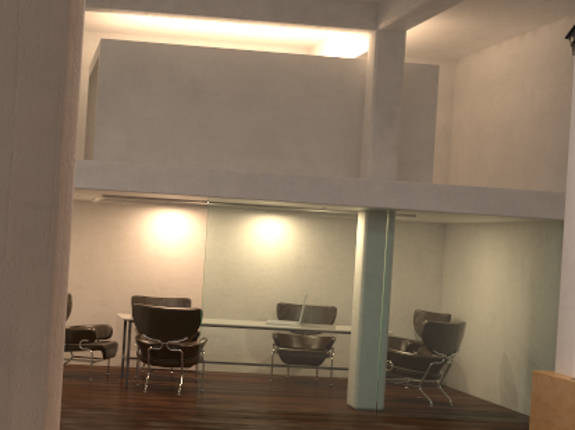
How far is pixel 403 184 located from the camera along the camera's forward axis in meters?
15.6

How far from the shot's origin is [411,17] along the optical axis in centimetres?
1551

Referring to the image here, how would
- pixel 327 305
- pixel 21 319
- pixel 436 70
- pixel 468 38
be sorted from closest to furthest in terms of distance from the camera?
pixel 21 319, pixel 327 305, pixel 436 70, pixel 468 38

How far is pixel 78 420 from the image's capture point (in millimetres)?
13535

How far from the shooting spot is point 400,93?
16.5 metres

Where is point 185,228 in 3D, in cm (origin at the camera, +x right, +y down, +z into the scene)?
(-164, 22, 1987)

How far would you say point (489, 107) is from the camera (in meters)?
19.2

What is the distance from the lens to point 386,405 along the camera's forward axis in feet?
52.2

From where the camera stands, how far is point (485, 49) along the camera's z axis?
19.6 metres

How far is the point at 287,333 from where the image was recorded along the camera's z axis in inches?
617

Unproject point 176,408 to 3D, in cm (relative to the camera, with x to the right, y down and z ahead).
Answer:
(-138, 239, 1516)

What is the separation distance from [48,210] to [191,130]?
532 inches

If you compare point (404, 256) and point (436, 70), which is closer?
point (404, 256)

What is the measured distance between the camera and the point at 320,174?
55.3 ft

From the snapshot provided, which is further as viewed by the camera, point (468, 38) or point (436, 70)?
point (468, 38)

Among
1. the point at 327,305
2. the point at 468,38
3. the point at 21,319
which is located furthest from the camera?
the point at 468,38

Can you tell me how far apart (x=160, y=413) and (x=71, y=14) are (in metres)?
11.9

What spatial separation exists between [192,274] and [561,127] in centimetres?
638

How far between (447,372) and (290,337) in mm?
2112

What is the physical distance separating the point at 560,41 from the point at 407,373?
4902 millimetres

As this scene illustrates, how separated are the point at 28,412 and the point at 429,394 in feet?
43.9

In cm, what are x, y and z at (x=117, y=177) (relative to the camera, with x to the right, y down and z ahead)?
(-205, -46, 1482)
